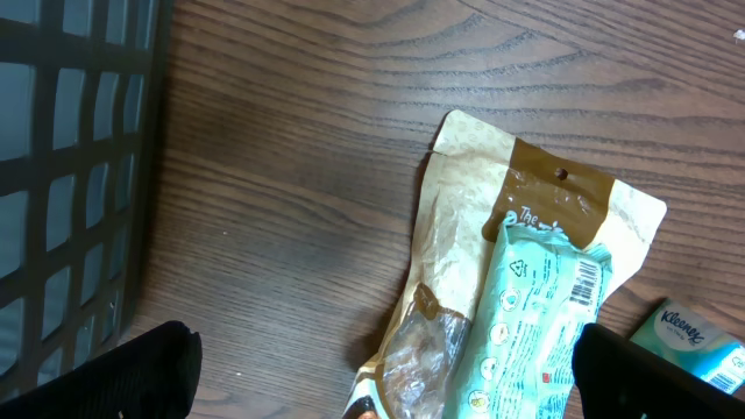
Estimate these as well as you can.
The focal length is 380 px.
(1) Sideways distance, fingertips to the brown snack bag seen at 495,178? In cm, please. Don't use digits.
Solution: right by seven centimetres
(2) Estimate the straight-line distance from the gripper tips to the teal packet seen at 547,278. In cm, please. Don't use digits.
Solution: fifteen centimetres
(3) How much farther forward along the approach axis is the printed barcode seen at 586,281 than the fingertips? In cm, please. Don't use digits.
Solution: ten centimetres
